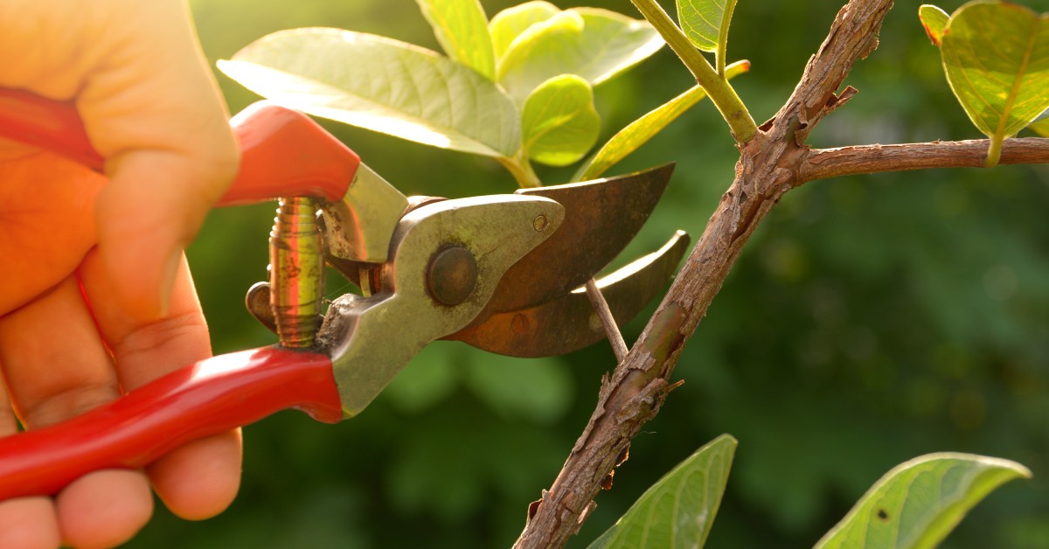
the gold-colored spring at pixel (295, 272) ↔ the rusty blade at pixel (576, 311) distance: 7.7cm
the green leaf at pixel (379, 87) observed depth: 33.2cm
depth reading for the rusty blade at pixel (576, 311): 35.3cm
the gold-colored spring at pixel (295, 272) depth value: 31.1cm
